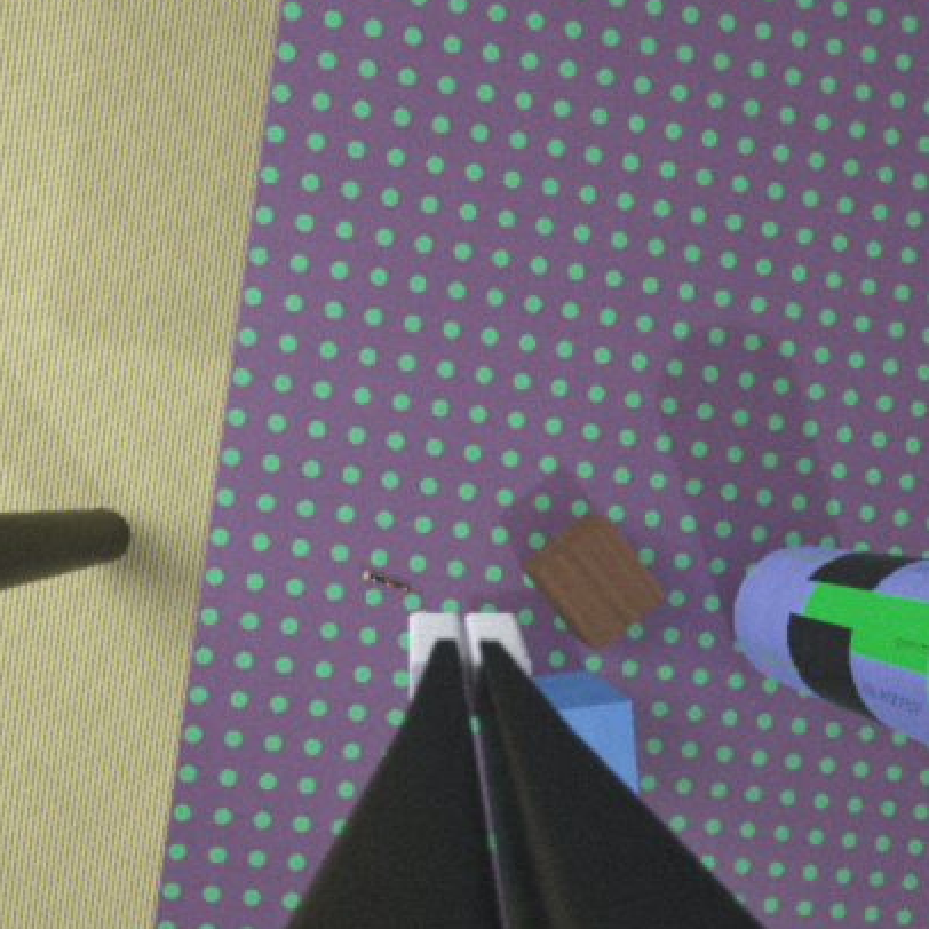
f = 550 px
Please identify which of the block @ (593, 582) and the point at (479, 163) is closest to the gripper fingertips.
the block @ (593, 582)

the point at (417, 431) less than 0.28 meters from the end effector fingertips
yes

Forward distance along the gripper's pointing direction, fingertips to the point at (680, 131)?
about 0.248 meters

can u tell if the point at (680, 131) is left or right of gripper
right

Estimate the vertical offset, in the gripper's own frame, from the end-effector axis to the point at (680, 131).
0.147 meters up

